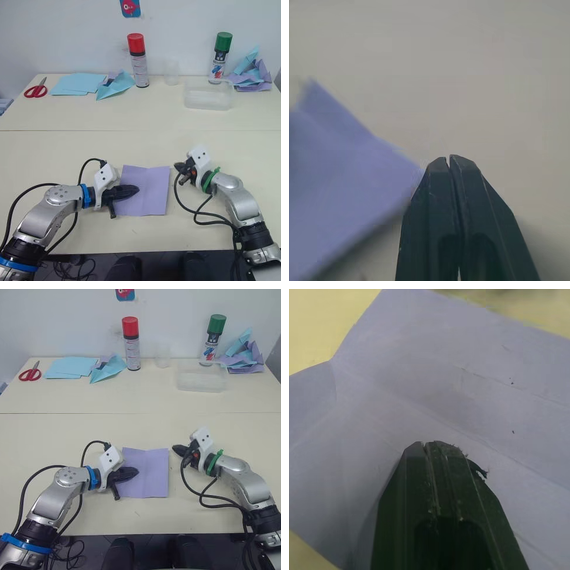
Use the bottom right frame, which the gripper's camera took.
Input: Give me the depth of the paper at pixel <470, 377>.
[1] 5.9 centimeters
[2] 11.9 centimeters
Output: 2
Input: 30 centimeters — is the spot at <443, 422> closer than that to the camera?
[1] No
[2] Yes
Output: 2
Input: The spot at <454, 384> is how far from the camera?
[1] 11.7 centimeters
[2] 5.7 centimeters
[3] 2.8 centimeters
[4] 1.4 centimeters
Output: 1
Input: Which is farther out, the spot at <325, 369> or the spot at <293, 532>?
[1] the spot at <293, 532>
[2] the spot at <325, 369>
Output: 2
